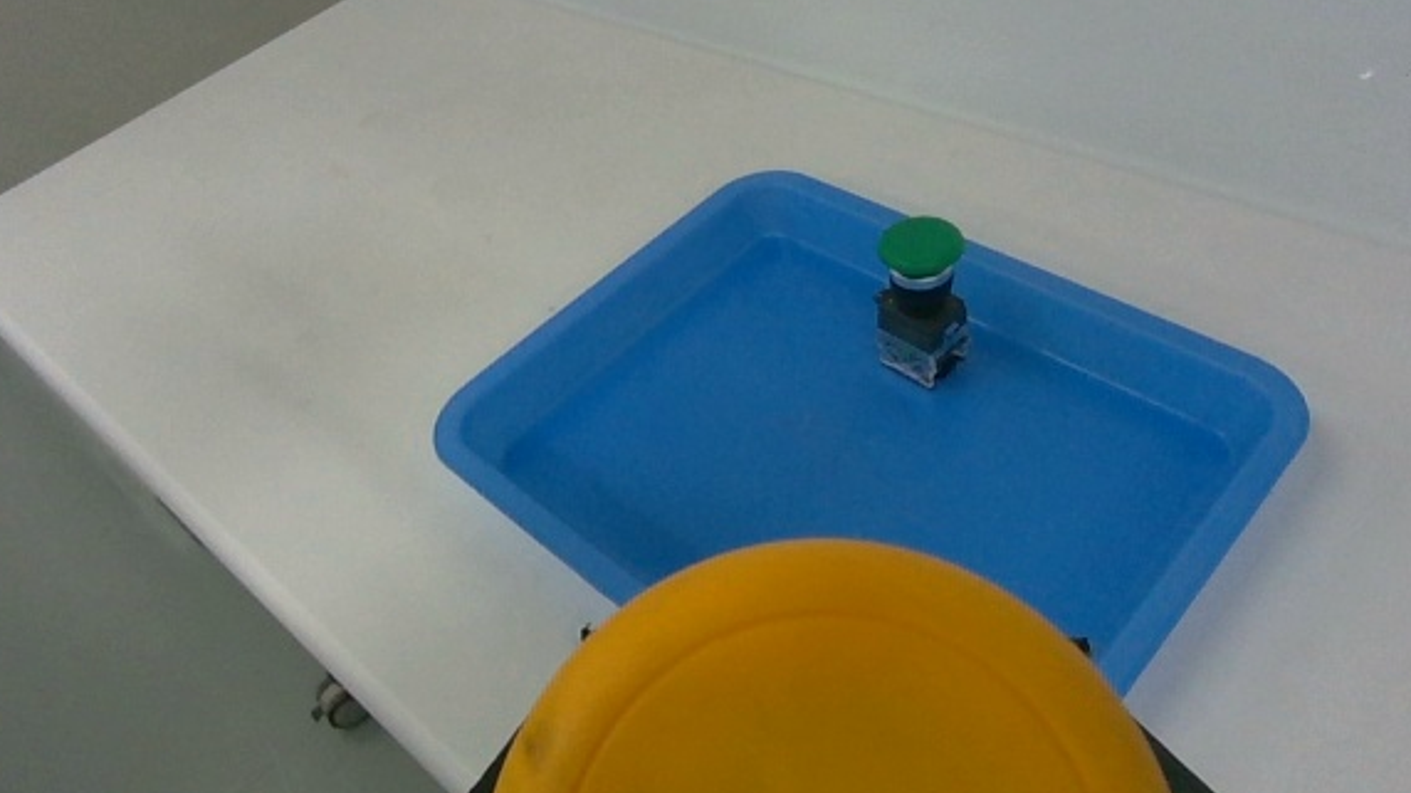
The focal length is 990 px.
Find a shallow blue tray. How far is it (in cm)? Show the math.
Position in the image: (705, 408)
Edge pixels: (549, 323), (1202, 585)
Size in the image = sqrt((1202 - 549)^2 + (585 - 323)^2) = 704 px
Physical size: about 32.5 cm
Distance = focal length * physical size / size in the image = 990 * 32.5 / 704 = 45.7 cm
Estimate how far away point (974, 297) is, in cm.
49.0
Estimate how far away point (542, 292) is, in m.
0.581
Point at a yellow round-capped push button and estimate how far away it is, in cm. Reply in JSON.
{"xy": [826, 786], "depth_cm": 6.3}
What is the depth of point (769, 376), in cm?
49.8
